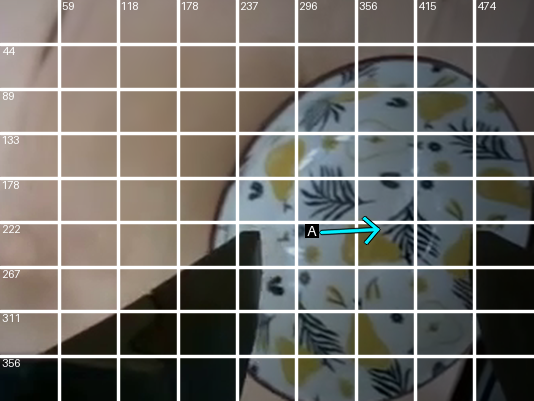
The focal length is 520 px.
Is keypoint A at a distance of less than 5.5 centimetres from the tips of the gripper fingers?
no

